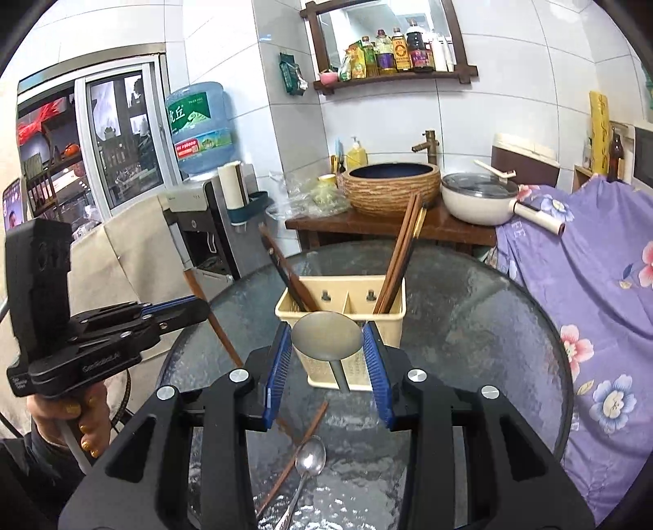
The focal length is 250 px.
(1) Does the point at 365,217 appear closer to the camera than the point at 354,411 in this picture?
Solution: no
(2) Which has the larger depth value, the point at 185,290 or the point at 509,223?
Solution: point at 185,290
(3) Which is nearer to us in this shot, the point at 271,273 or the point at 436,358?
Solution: point at 436,358
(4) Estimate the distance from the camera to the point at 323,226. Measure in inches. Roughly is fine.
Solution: 37
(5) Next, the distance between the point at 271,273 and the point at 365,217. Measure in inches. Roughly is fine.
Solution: 16
